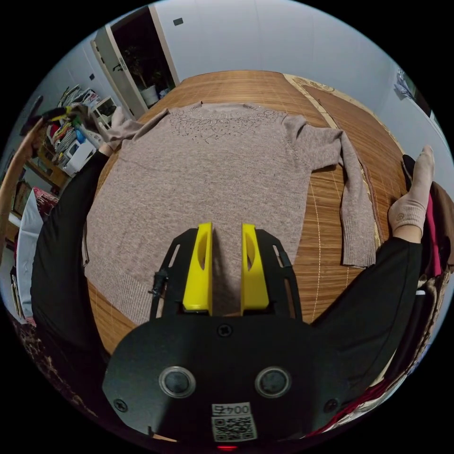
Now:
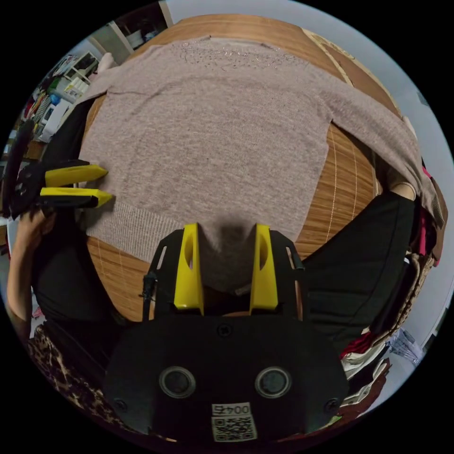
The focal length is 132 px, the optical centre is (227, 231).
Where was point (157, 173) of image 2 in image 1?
[143, 246]
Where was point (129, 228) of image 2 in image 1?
[119, 288]
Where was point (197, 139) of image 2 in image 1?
[176, 218]
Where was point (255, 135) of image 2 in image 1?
[226, 213]
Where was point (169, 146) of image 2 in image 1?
[153, 223]
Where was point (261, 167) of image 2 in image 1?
[231, 246]
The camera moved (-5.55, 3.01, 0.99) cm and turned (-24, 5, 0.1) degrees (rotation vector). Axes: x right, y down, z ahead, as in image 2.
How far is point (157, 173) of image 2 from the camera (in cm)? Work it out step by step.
In image 1: (143, 246)
Lens distortion: too large to triangulate
Depth by eye ≈ 16.4 cm
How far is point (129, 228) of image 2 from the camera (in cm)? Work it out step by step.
In image 1: (119, 288)
Lens distortion: too large to triangulate
Depth by eye ≈ 17.8 cm
